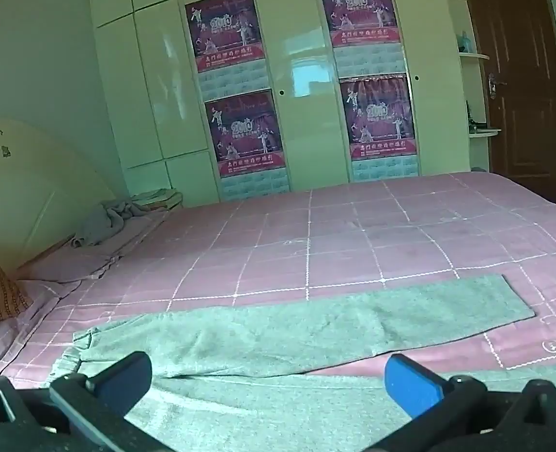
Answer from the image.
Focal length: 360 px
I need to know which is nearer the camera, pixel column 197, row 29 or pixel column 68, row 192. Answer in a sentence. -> Of pixel column 197, row 29 and pixel column 68, row 192, the one in front from the camera's view is pixel column 68, row 192.
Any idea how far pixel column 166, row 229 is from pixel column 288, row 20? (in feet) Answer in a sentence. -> distance from pixel column 166, row 229 to pixel column 288, row 20 is roughly 4.4 ft
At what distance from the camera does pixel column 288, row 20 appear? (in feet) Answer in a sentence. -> The range from the camera to pixel column 288, row 20 is 5.9 ft.
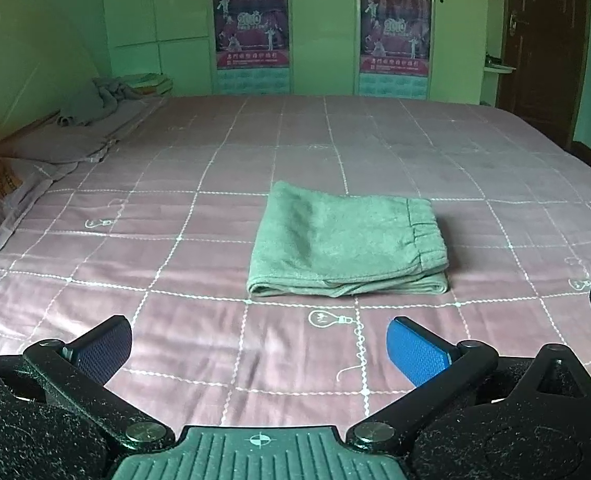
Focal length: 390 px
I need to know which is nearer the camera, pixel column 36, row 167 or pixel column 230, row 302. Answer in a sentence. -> Of pixel column 36, row 167 and pixel column 230, row 302, the one in front from the camera's view is pixel column 230, row 302.
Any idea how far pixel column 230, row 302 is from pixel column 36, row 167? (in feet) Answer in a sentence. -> distance from pixel column 230, row 302 to pixel column 36, row 167 is roughly 2.4 ft
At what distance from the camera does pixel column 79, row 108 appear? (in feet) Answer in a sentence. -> The range from the camera to pixel column 79, row 108 is 4.0 ft.
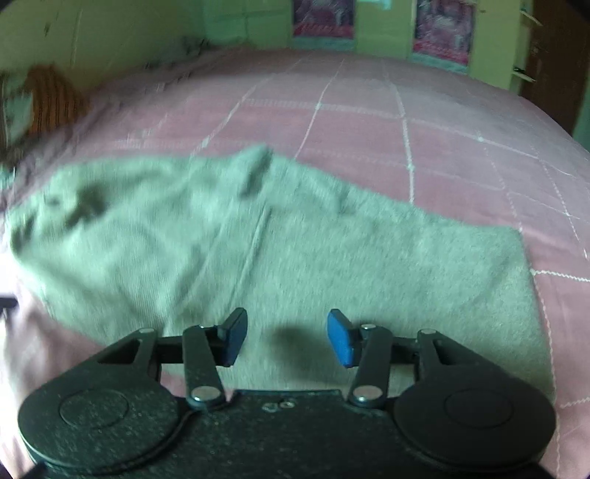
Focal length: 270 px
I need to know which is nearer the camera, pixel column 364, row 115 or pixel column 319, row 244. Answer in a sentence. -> Of pixel column 364, row 115 and pixel column 319, row 244, the one in front from the camera's view is pixel column 319, row 244.
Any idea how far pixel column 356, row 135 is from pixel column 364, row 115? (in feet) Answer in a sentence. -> distance from pixel column 356, row 135 to pixel column 364, row 115 is roughly 0.3 ft
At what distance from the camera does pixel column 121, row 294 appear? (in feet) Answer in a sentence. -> The range from the camera to pixel column 121, row 294 is 0.7 ft.
